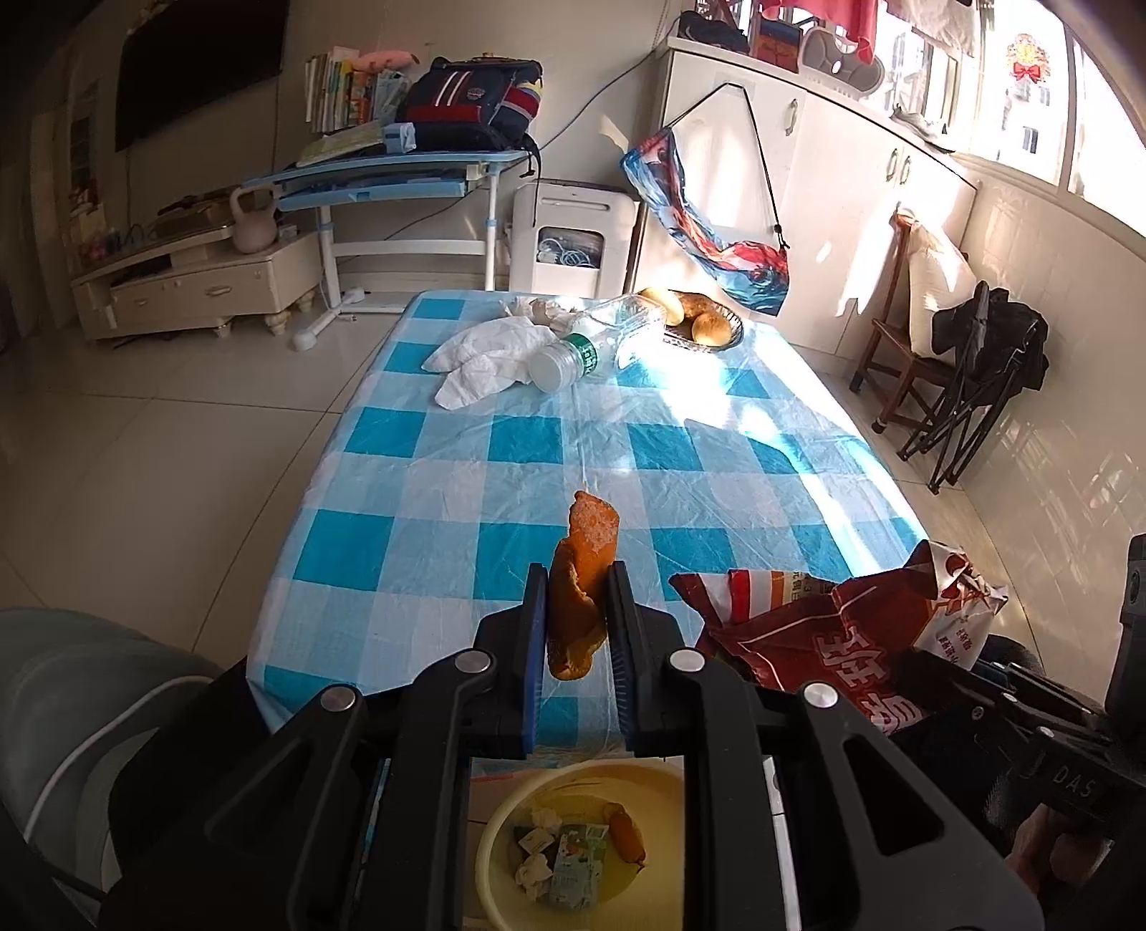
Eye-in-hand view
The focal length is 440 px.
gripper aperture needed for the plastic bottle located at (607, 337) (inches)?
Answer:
I'd put it at 2.3 in.
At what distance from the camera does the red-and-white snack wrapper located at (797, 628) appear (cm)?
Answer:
Its depth is about 13.6 cm.
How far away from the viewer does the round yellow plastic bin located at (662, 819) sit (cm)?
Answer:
That's 35.9 cm.
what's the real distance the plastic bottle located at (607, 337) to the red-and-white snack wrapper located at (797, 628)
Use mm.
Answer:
Close to 299 mm.
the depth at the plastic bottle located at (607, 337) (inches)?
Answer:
Approximately 14.8 in.
